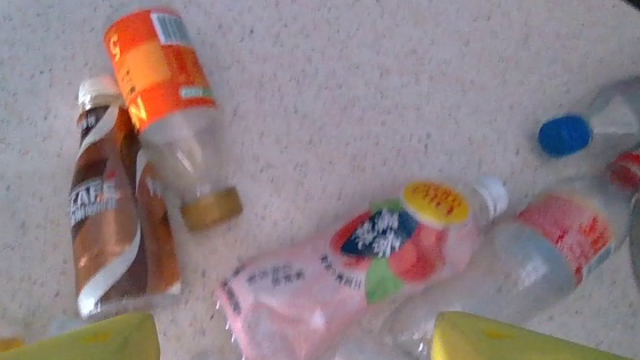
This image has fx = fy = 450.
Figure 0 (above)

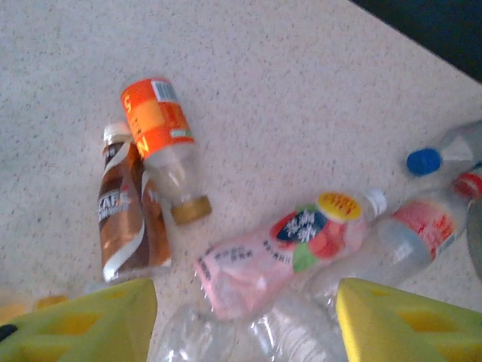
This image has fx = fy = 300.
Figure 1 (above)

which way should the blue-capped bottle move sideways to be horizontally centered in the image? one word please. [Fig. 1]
Left
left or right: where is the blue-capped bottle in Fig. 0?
Right
